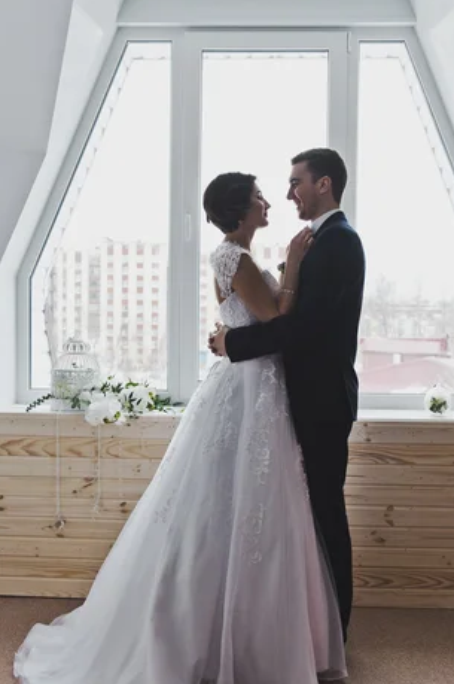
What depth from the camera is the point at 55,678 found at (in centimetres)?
265

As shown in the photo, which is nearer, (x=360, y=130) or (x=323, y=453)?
(x=323, y=453)

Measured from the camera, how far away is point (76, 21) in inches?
130

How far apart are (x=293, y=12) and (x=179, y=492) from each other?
226 centimetres

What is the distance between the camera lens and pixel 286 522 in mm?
2580

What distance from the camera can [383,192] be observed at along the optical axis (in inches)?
151

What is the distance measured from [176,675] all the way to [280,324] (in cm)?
113

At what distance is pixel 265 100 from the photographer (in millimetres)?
3819

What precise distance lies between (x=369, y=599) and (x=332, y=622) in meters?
0.85

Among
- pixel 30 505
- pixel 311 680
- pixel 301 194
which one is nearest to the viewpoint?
pixel 311 680

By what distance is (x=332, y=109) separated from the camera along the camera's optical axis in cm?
377

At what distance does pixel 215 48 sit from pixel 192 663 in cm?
264

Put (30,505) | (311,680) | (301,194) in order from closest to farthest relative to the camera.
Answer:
(311,680), (301,194), (30,505)

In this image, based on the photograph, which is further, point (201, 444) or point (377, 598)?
point (377, 598)

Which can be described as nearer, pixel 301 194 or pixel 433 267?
pixel 301 194

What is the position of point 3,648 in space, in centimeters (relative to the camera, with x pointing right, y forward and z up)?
(-81, 299, -111)

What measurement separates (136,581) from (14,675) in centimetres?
57

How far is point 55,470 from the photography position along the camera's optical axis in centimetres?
351

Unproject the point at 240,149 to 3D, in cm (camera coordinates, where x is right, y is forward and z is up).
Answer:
(6, 383, 88)

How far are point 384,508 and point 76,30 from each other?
231cm

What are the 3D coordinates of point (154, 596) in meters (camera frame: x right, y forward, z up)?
(-0.22, 2.52, -0.78)

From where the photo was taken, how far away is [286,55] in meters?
3.81

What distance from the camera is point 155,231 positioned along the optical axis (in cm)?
386
